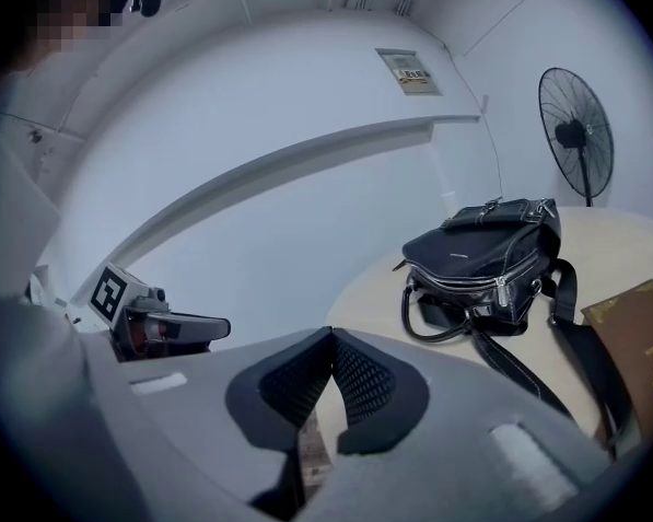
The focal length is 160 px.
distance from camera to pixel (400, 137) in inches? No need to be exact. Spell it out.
thirty-seven inches

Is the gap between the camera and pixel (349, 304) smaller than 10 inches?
no

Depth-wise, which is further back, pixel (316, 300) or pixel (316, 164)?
pixel (316, 300)

